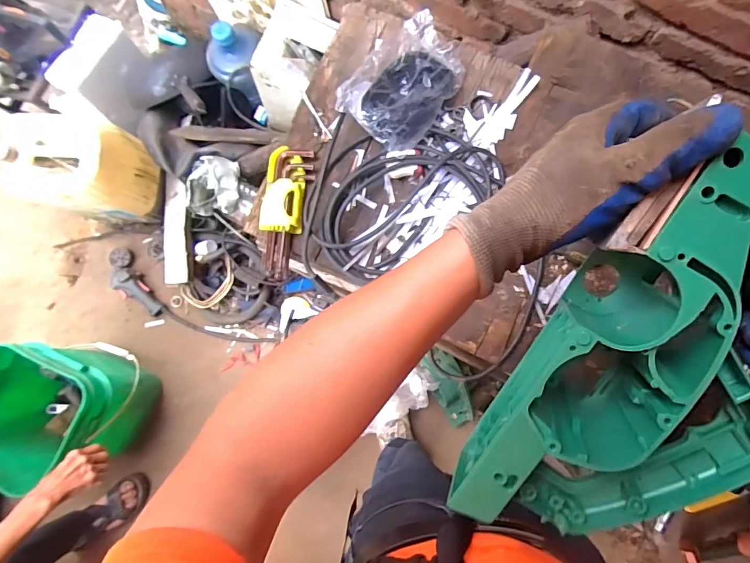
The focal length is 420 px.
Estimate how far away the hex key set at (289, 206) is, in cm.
55.8
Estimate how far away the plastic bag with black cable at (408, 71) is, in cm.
56.4
